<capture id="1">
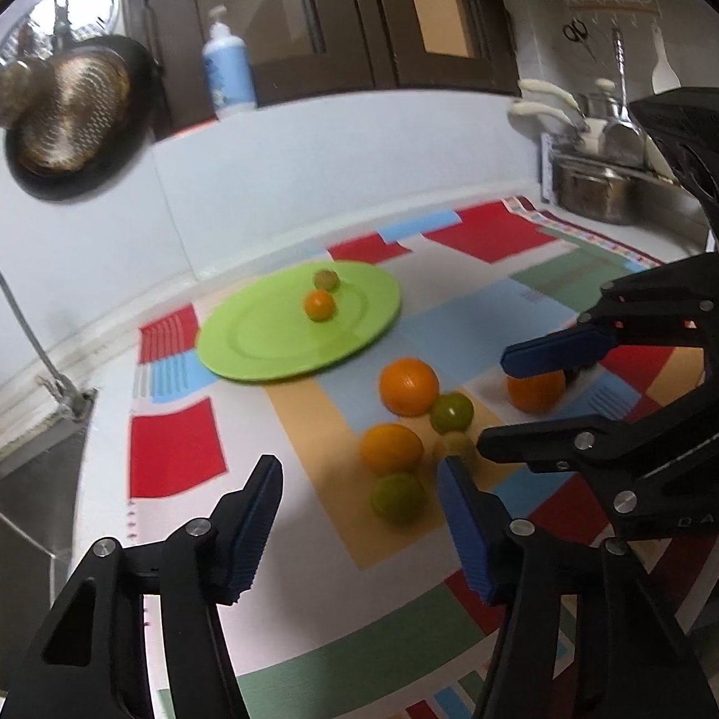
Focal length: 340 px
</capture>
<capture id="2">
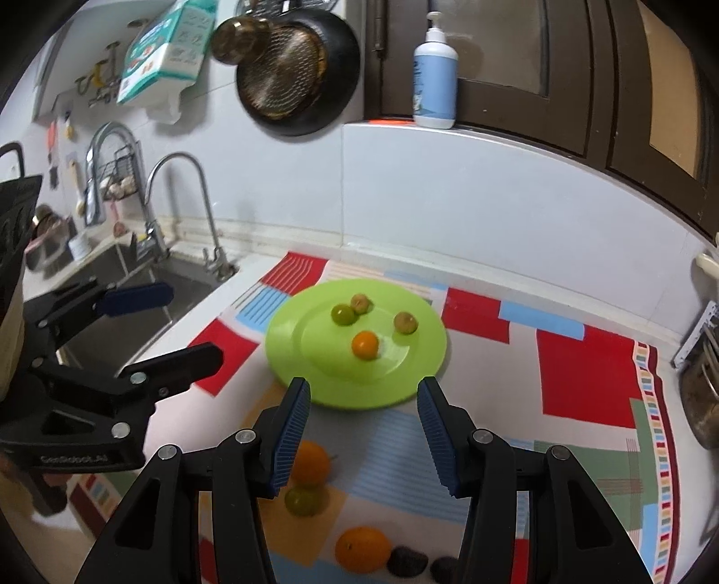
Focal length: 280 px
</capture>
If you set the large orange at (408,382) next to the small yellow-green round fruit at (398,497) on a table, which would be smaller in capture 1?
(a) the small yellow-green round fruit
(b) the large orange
a
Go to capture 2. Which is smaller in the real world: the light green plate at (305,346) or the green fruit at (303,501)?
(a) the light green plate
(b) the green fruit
b
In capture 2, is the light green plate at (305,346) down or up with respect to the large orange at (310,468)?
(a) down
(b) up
b
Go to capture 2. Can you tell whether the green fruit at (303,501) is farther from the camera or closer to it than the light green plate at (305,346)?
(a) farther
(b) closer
b
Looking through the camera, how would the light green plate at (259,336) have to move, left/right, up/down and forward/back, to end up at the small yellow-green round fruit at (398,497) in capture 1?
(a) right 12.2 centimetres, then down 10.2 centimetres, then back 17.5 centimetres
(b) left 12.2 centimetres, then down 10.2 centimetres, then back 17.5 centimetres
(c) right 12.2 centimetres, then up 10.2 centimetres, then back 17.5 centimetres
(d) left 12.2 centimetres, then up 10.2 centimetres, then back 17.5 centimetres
a
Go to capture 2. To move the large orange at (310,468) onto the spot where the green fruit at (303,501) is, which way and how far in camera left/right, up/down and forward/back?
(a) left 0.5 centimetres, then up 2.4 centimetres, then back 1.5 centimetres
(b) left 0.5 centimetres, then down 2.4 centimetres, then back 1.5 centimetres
b
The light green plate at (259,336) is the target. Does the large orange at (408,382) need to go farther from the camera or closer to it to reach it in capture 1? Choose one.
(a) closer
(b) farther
b
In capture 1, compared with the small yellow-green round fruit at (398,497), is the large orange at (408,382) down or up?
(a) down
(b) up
b
